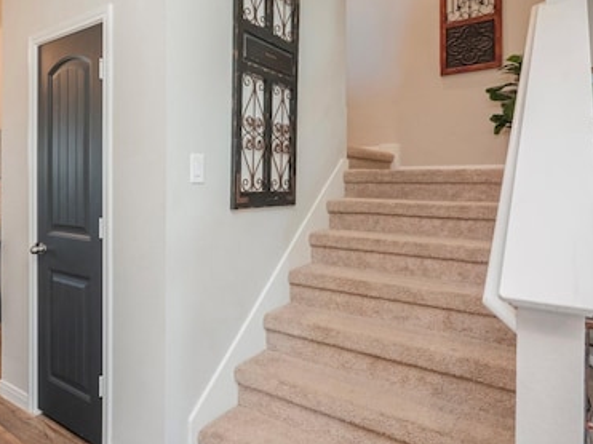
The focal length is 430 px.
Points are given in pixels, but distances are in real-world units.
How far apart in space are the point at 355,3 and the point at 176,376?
3744 mm

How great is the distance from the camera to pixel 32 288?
220cm

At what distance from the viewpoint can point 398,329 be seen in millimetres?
2056

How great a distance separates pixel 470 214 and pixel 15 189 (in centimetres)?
255

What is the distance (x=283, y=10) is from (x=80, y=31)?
3.55ft

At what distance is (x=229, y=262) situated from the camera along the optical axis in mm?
2013

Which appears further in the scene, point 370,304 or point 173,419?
point 370,304

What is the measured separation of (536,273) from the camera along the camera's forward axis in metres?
1.04

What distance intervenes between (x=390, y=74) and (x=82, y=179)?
3.01 m

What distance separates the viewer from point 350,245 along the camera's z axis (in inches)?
97.8

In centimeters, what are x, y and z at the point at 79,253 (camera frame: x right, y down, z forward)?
(-107, 15, 199)

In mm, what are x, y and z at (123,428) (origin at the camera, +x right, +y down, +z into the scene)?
(-764, 899, 1855)

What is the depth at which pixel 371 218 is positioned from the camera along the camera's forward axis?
271cm

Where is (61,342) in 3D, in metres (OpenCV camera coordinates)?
(-1.22, 0.62, 2.11)

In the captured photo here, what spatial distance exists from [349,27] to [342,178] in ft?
6.27

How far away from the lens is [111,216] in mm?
1827

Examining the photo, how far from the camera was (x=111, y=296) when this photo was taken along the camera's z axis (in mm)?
1854

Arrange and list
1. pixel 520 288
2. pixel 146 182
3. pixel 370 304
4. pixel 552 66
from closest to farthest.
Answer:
pixel 520 288, pixel 552 66, pixel 146 182, pixel 370 304

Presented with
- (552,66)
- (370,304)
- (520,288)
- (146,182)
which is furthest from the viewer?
(370,304)

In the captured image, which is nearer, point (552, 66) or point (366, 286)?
point (552, 66)

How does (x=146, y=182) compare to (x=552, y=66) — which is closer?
(x=552, y=66)

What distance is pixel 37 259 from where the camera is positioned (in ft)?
7.17

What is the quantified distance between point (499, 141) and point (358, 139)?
3.81 ft
